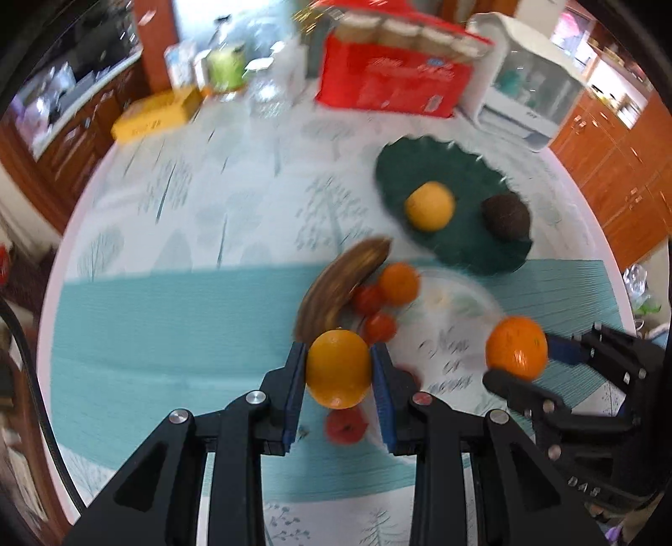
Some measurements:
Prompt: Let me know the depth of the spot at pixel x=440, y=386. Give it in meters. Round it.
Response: 0.22 metres

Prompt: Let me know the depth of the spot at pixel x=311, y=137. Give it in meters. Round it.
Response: 0.35 metres

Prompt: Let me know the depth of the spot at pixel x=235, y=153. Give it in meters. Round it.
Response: 0.32 metres

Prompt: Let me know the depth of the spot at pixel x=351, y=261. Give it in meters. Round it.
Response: 0.23 metres

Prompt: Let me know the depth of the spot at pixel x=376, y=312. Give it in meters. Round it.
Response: 0.23 metres

